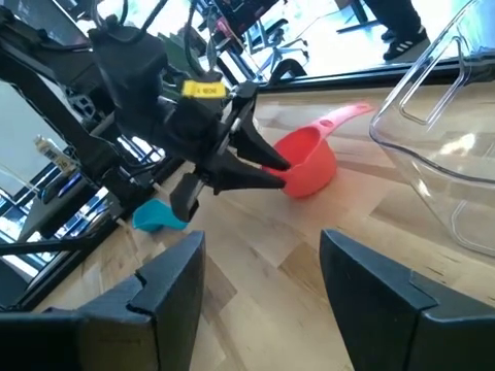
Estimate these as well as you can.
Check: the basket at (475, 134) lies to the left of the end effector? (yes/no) No.
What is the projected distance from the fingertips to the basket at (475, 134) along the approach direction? ~19.5 cm.
